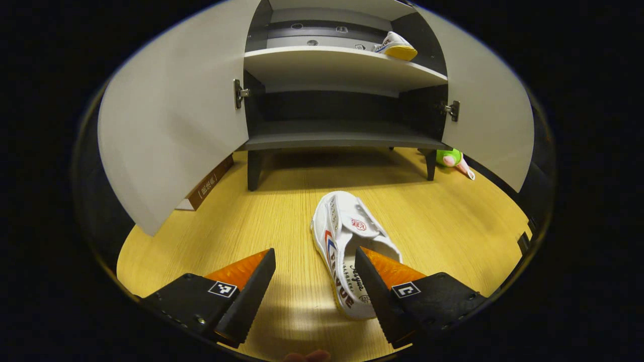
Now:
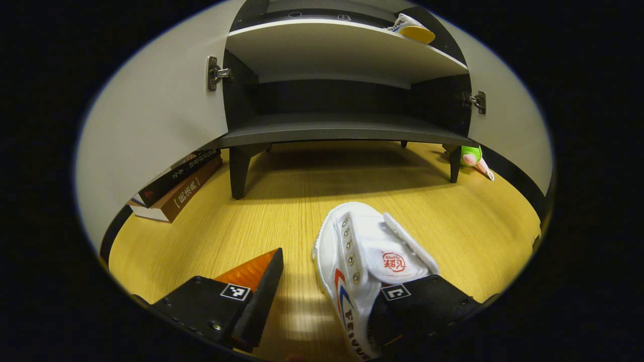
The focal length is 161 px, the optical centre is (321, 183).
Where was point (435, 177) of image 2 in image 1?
[414, 176]
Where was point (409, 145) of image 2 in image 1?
[396, 148]
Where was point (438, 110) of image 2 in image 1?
[420, 118]
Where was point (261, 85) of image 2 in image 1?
[268, 95]
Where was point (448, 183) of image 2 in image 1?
[424, 181]
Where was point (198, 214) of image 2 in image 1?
[219, 203]
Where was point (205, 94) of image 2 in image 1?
[234, 112]
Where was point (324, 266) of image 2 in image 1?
[318, 230]
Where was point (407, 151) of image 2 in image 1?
[394, 153]
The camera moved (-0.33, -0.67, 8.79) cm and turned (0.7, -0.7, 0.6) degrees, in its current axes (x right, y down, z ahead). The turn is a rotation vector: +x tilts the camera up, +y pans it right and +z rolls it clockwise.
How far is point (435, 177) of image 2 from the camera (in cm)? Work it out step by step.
Same point in image 1: (414, 176)
Lens distortion: too large to triangulate
Depth by eye ≈ 32.2 cm
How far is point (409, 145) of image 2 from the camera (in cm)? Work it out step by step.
Same point in image 1: (396, 148)
Lens distortion: too large to triangulate
Depth by eye ≈ 53.5 cm
